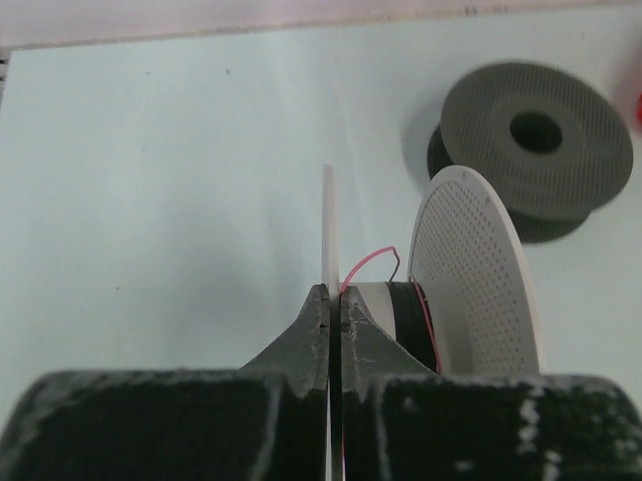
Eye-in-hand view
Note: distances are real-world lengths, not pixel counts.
Operator: How much distance lies between point (521, 368) and point (468, 326), point to point?
Robot: Approx. 34 mm
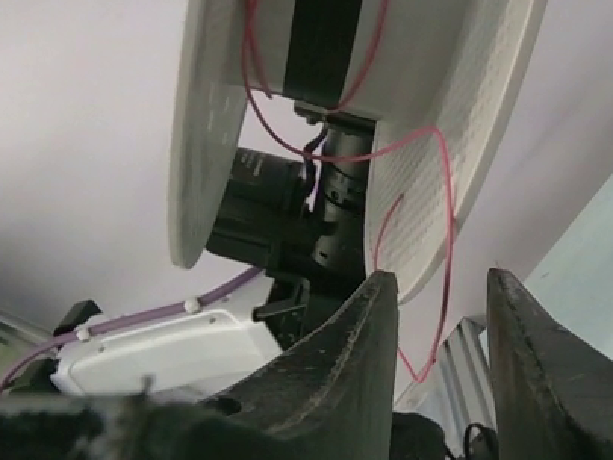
Operator: How much distance lies between point (309, 58) and point (604, 149), point to point?
Robot: Approx. 649 mm
